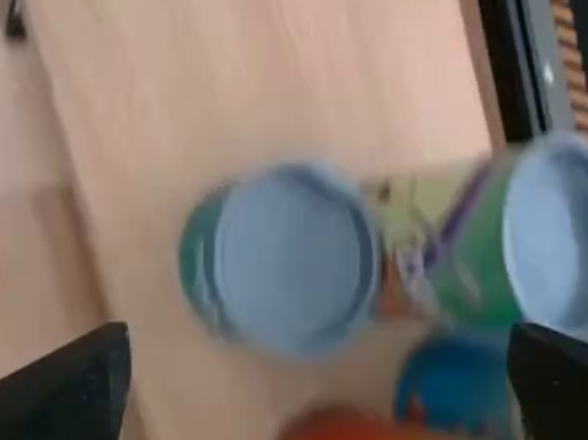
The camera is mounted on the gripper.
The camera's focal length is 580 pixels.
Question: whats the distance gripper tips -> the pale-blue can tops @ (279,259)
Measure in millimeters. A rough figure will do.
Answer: 91 millimetres

